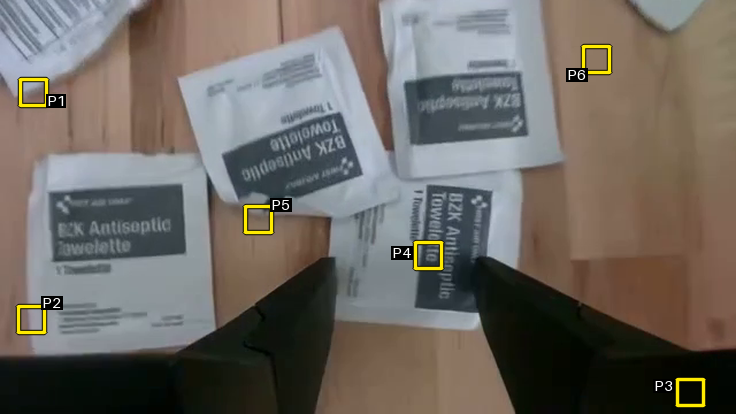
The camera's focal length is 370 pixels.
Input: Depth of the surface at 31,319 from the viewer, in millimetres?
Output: 104 mm
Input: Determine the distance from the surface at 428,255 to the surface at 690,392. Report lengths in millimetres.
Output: 73 mm
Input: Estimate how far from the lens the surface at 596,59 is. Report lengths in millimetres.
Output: 119 mm
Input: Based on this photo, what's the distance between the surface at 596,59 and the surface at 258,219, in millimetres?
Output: 118 mm
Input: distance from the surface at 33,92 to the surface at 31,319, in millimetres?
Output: 65 mm
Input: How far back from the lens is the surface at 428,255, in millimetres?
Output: 113 mm
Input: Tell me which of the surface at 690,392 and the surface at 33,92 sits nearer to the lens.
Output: the surface at 690,392
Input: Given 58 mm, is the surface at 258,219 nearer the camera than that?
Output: nope
